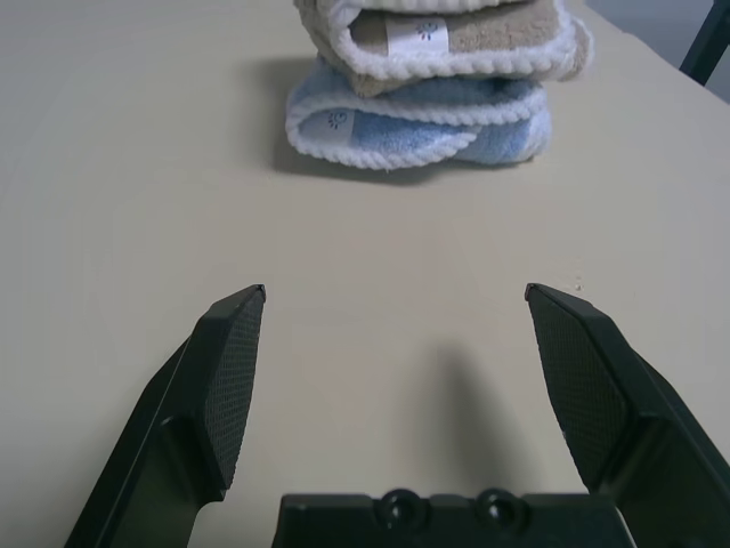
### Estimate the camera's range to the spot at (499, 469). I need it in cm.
13.2

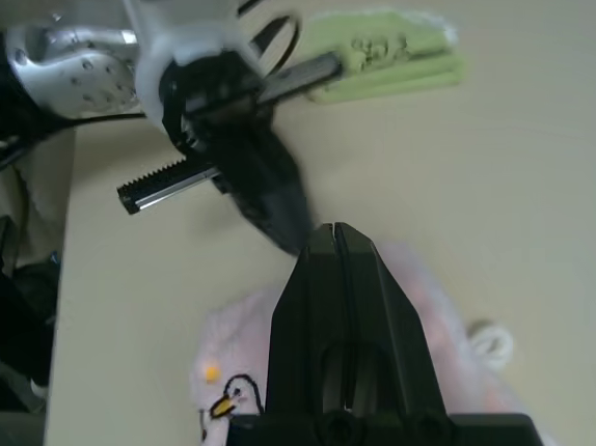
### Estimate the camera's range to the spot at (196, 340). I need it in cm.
22.9

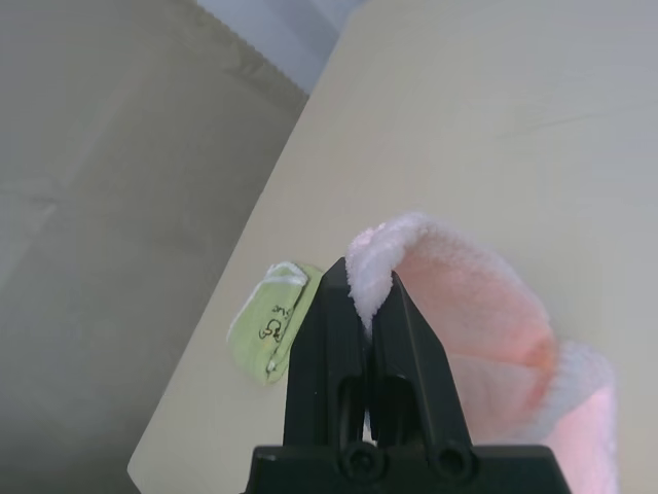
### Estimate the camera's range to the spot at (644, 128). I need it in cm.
33.4

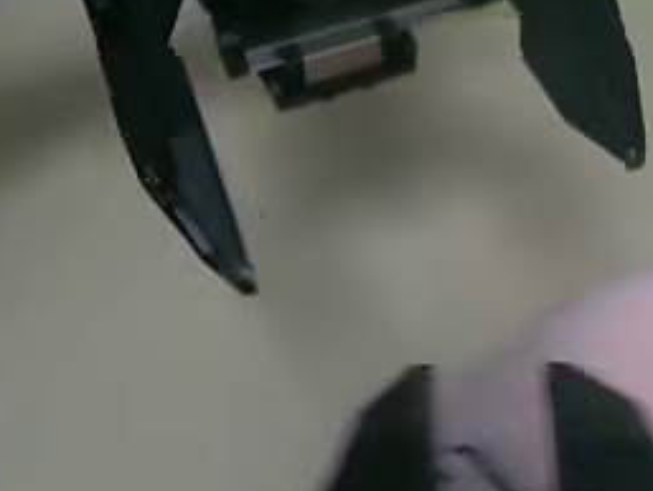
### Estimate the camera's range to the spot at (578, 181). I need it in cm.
32.9

